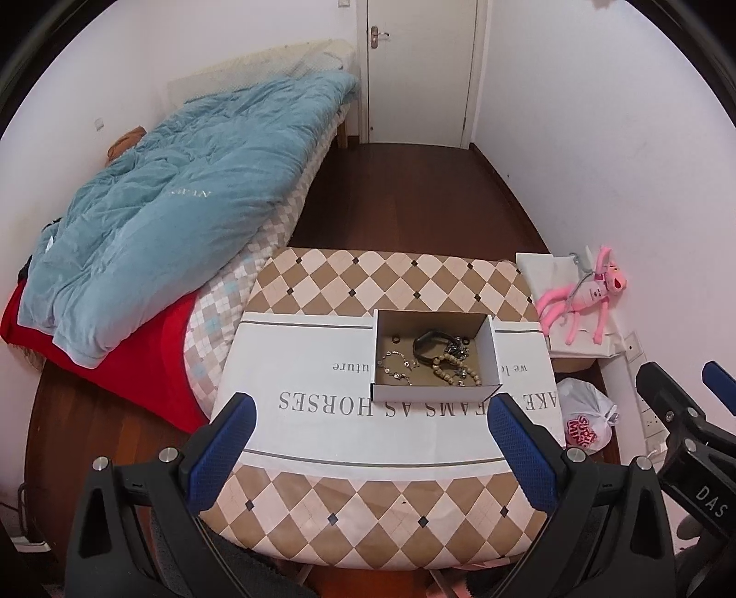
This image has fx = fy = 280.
Question: camera distance: the plastic bag at (584,421) less than the white printed cloth at (322,423)? Format: JSON
Answer: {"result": false}

Question: Measured from the camera, is the blue quilt at (175,203) farther than the spot at (368,222)? Format: JSON
Answer: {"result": false}

Question: Give me the direct distance from the white printed cloth at (322,423) to the plastic bag at (584,421). Measure in m. Round it. Format: JSON
Answer: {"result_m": 0.75}

Question: Depth to the small open cardboard box at (490,341), please. Measure in m. Round it. Format: JSON
Answer: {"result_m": 0.39}

Question: Camera-to-spot at (284,461) range, in m? Round it. Format: JSON
Answer: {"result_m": 0.35}

